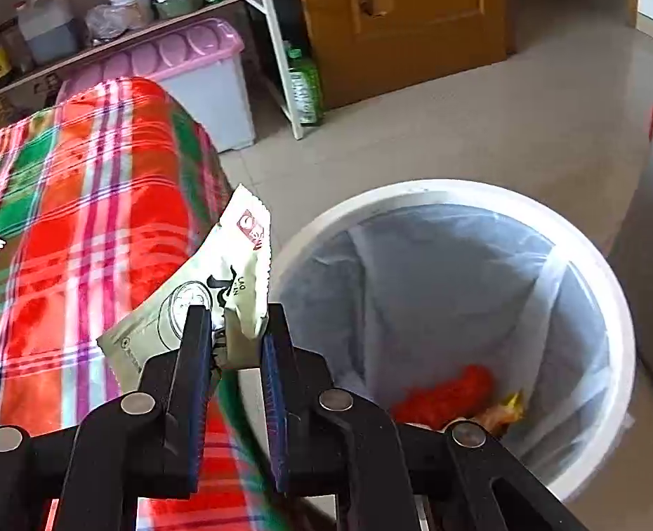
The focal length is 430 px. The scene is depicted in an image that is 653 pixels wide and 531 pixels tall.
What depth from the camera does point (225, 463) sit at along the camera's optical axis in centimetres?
17.0

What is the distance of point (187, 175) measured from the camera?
1.146 feet

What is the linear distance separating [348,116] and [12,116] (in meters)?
1.098

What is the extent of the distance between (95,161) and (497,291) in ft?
1.157

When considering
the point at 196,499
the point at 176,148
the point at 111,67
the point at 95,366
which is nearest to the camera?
the point at 196,499

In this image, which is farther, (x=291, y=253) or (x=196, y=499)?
(x=291, y=253)

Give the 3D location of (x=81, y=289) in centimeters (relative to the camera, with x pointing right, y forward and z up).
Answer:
(-14.2, 22.5, -1.7)

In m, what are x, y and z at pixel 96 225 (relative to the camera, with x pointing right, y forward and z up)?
(-0.154, 0.262, 0.025)

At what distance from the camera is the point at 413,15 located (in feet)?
3.814

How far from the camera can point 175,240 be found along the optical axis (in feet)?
0.854

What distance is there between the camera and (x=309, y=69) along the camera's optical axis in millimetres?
1126

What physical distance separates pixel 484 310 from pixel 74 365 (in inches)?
12.10

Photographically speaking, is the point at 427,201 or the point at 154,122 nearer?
the point at 427,201

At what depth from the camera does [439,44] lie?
126.4 cm

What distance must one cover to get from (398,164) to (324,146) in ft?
0.726

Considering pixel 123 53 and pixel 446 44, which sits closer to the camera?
pixel 123 53

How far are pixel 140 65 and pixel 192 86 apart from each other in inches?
6.89

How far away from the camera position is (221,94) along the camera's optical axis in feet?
3.429

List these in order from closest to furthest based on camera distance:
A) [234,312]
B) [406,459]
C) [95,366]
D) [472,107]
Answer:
1. [406,459]
2. [234,312]
3. [95,366]
4. [472,107]

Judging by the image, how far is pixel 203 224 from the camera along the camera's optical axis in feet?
1.040

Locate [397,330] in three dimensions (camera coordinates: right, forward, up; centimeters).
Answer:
(6.3, 37.6, -5.7)

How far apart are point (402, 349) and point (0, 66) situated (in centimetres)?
133.0

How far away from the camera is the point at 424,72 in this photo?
4.313 ft
